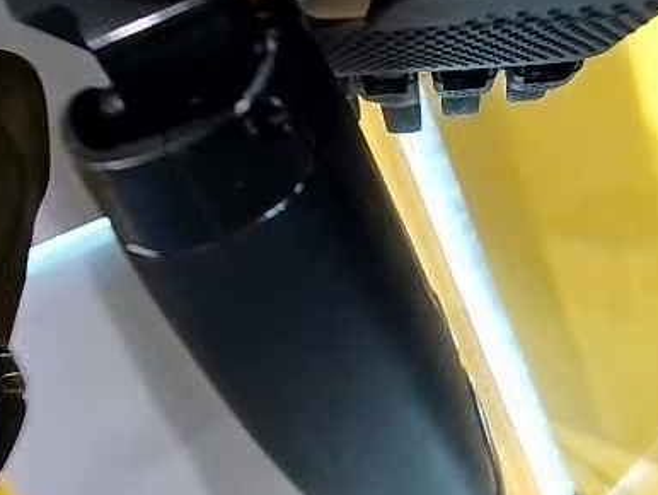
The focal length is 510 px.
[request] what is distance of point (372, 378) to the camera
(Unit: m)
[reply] 0.076
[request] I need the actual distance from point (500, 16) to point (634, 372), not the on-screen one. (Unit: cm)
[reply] 78.5
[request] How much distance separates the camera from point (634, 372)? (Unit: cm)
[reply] 69.0
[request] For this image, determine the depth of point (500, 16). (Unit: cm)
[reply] 6.2
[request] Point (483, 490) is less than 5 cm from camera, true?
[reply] No.
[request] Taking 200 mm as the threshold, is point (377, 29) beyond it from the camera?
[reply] No.
